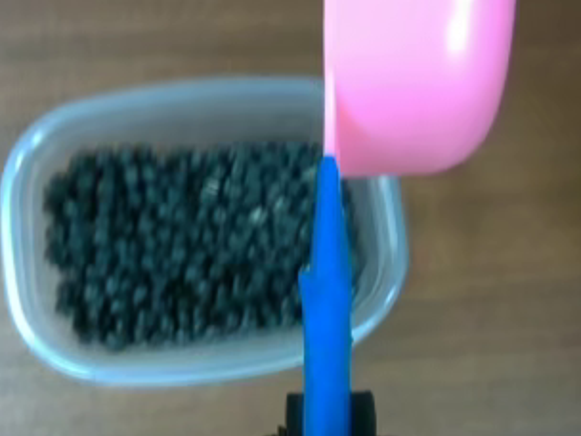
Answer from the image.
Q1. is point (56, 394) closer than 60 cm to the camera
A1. Yes

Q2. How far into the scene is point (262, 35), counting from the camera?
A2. Relative to the camera, point (262, 35) sits at a depth of 34.7 cm.

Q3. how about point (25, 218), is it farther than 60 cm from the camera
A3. No

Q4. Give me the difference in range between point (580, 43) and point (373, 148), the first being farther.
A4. Seen from the camera, point (580, 43) lies further off than point (373, 148) by about 22.6 cm.

